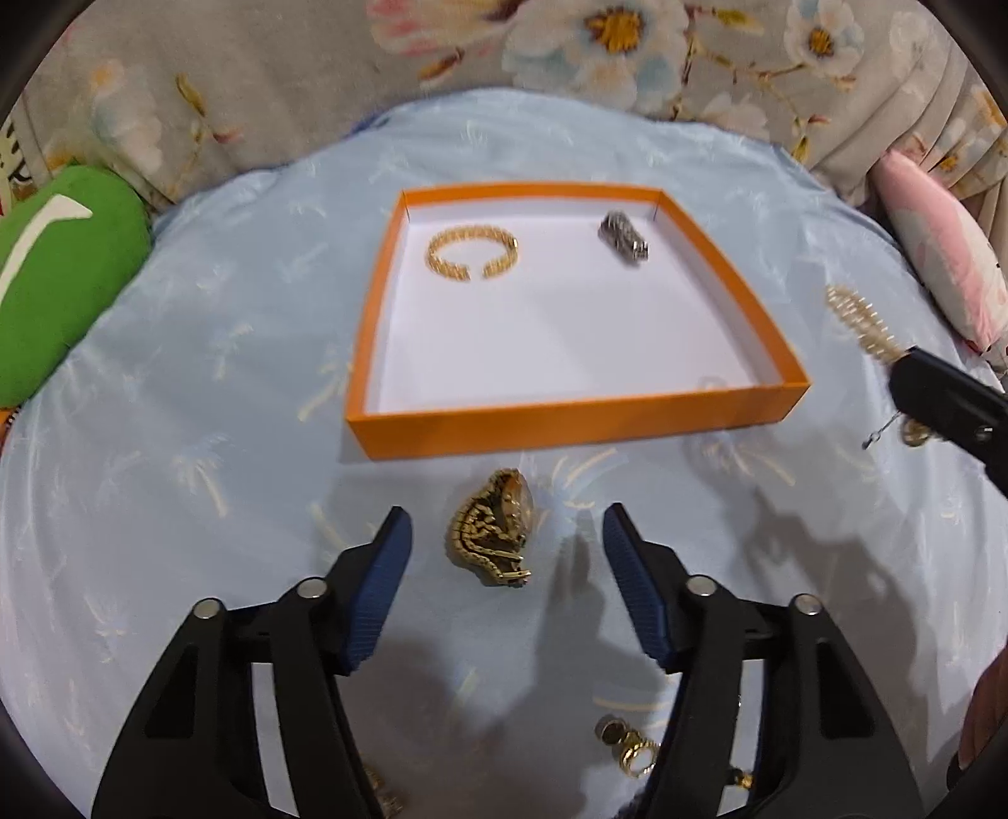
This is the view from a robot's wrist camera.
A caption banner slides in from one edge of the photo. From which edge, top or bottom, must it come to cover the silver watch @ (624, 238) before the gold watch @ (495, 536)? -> Top
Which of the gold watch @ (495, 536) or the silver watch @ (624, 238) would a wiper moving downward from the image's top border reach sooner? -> The silver watch
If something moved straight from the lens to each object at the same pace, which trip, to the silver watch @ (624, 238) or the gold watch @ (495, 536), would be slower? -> The silver watch
